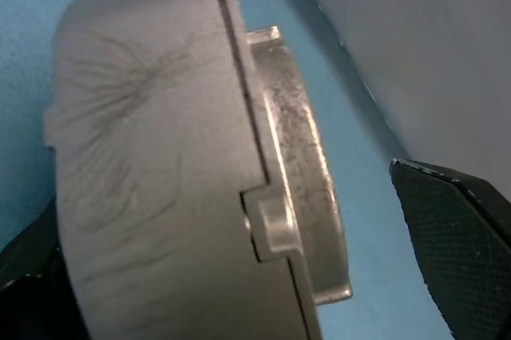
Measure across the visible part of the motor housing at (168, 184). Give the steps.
Physical span ≈ 4.5 cm
Endpoints: (57, 214), (320, 144)
Span in the image = √((320 − 57)² + (214 − 144)²) = 272 px
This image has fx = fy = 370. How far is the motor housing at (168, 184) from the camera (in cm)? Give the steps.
Depth = focal length × physical span / span in the image = 370 × 4.5 / 272 = 6.1 cm
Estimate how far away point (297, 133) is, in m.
0.06
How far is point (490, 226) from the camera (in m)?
0.07
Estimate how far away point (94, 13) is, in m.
0.07
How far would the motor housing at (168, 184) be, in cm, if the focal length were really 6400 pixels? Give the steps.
Depth = focal length × physical span / span in the image = 6400 × 4.5 / 272 = 105.9 cm
